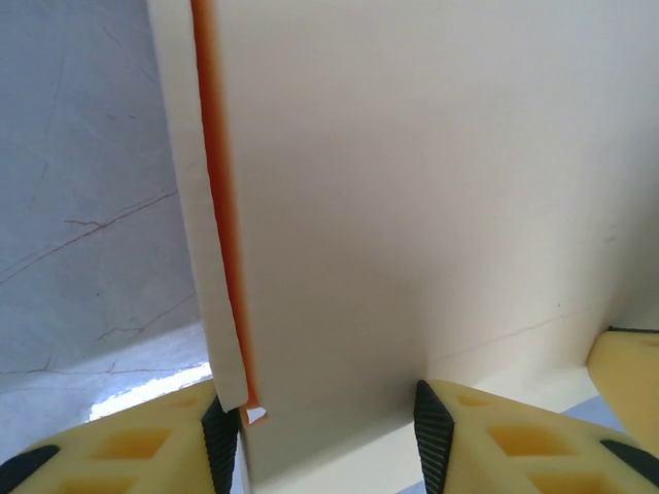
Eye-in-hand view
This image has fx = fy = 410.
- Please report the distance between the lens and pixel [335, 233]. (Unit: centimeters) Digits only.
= 7.4
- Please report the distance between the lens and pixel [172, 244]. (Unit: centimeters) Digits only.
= 10.5
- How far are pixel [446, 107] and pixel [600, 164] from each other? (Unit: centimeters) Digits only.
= 4.9
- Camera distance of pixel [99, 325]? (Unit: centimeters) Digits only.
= 10.4
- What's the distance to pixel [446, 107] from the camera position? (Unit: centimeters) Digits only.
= 7.7
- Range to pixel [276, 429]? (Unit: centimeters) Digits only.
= 8.4
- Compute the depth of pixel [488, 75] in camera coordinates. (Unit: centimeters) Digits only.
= 7.8
